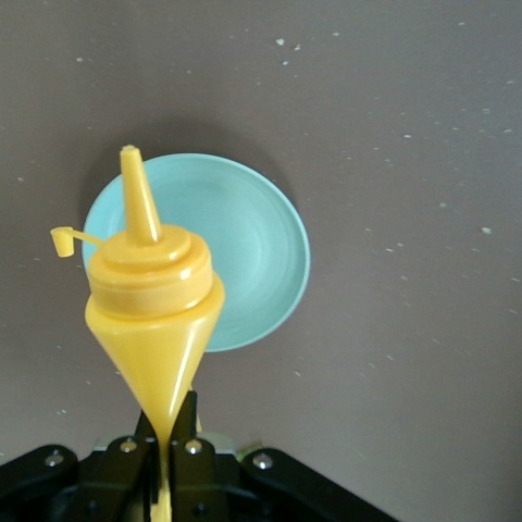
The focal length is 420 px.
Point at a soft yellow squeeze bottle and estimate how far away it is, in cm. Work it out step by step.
Location: (157, 288)
Opposite edges: (104, 348), (221, 307)
Apparent size = sqrt((221 - 104)**2 + (348 - 307)**2) = 124 px
True size ~ 3.6 cm
Distance = focal length * true size / apparent size = 420 * 3.6 / 124 = 12.2 cm
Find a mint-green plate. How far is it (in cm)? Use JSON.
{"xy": [214, 196], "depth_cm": 35.2}
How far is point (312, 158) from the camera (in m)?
0.34
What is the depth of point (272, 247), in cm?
37.0
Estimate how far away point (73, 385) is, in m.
0.50
